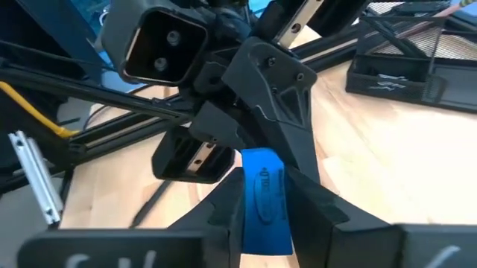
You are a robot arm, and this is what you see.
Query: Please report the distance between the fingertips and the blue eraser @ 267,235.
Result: Distance is 27 mm.
